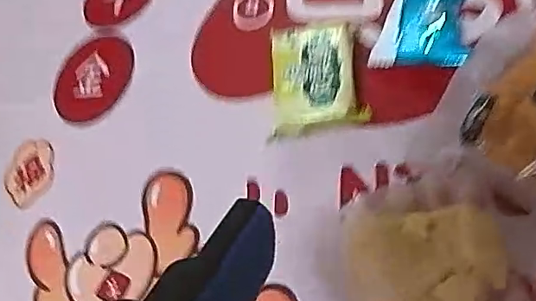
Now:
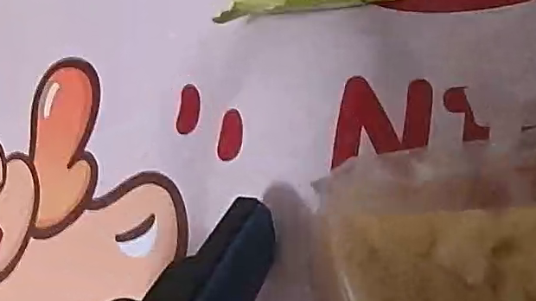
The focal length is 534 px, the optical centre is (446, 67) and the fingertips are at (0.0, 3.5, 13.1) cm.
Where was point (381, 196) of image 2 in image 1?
[368, 215]
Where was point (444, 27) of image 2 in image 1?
[390, 133]
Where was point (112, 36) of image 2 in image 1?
[192, 155]
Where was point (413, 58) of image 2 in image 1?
[376, 151]
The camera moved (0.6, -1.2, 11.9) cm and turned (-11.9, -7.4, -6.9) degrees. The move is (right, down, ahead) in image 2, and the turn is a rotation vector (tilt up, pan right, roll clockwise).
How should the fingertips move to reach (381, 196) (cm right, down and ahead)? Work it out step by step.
In image 1: (368, 215)
Lens distortion: small
Without the rotation = (368, 215) rotated by (11.9, 7.4, 6.9) degrees = (429, 94)
Shift in y = 94 - 196 = -102 px
Pixels from centre = 94 - 67 = 27 px
Depth = (focal length * move down - pixels from centre * move ahead) / shift = (534 * (-1.2) - 27 * 11.9) / (-102) = (-640.8 - 321.3) / (-102) = -962.1 / (-102) = 9.4 cm
Right of the camera = (x - centre x) * depth / focal length = (381 - 446) * 9.4 / 534 = -1.1 cm
Down from the camera = (y - centre y) * depth / focal length = (196 - 67) * 9.4 / 534 = 2.3 cm
From the fingertips = (right, down, depth) - fingertips = (-1.1, 2.3, 9.4) - (0.0, 3.5, 13.1) = (-1.1, -1.2, -3.7) cm
Between the fingers? no
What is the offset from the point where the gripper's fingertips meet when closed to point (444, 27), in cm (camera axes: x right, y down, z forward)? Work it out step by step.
In image 1: (390, 133)
Lens distortion: too large to triangulate
Depth: about 14.3 cm
Right of the camera = (x - centre x) * depth / focal length = (444 - 446) * 14.3 / 534 = -0.1 cm
Down from the camera = (y - centre y) * depth / focal length = (27 - 67) * 14.3 / 534 = -1.1 cm
From the fingertips = (right, down, depth) - fingertips = (-0.1, -1.1, 14.3) - (0.0, 3.5, 13.1) = (-0.1, -4.6, 1.2) cm
Between the fingers? no
